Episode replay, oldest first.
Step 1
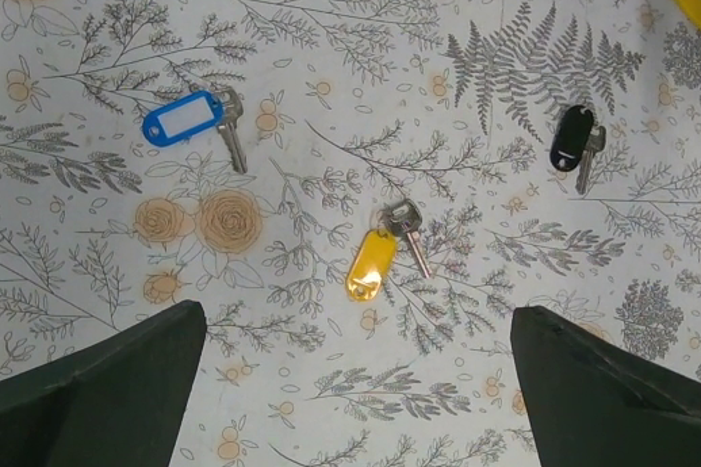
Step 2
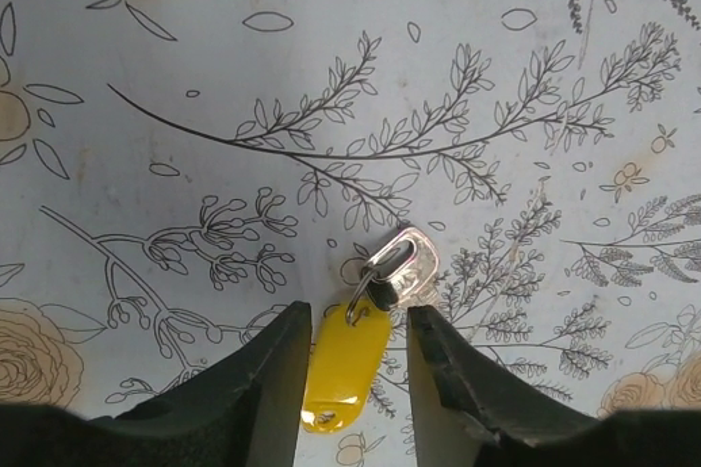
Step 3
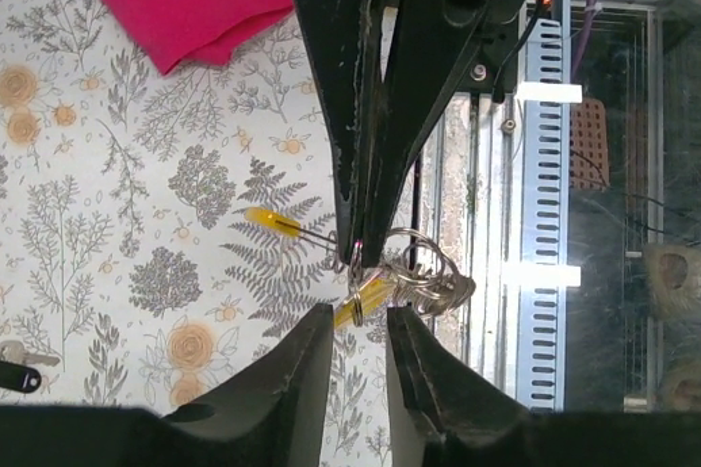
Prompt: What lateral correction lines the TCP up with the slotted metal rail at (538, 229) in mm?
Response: 150 millimeters right, more or less.

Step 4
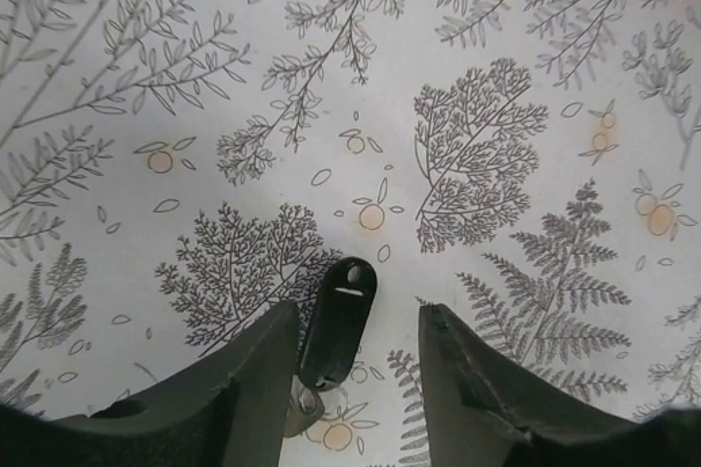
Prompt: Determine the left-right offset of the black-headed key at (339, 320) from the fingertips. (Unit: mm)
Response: It's 6 millimeters left.

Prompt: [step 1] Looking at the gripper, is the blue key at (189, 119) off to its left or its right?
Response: The blue key at (189, 119)? left.

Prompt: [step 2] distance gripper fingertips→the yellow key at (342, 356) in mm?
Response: Around 17 millimeters, I'd say.

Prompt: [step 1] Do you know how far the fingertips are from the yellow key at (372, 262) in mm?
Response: Looks like 188 millimeters.

